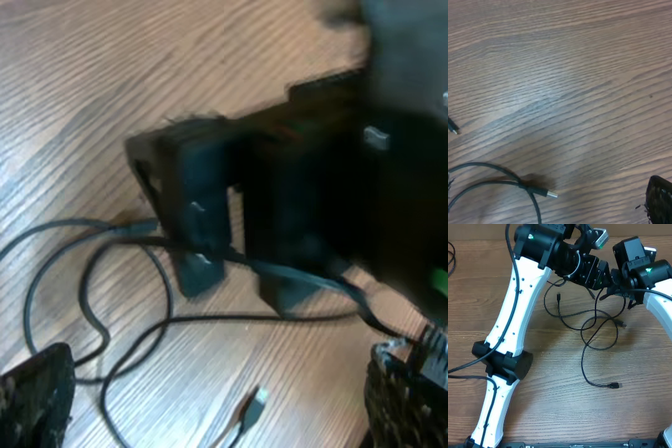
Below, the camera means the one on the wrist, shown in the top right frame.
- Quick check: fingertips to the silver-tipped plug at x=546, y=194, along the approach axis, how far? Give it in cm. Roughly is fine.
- 11 cm
